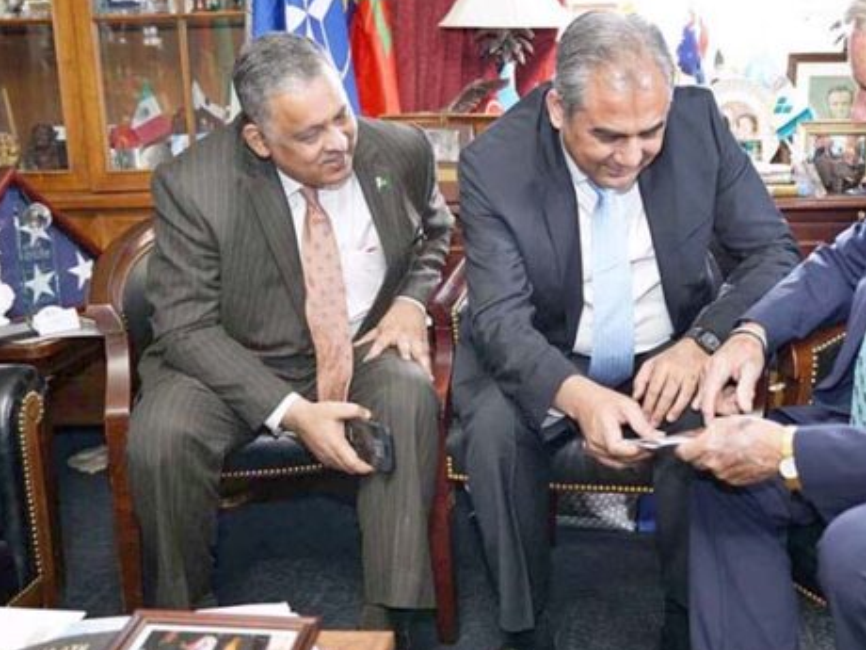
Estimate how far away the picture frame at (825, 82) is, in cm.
302.5
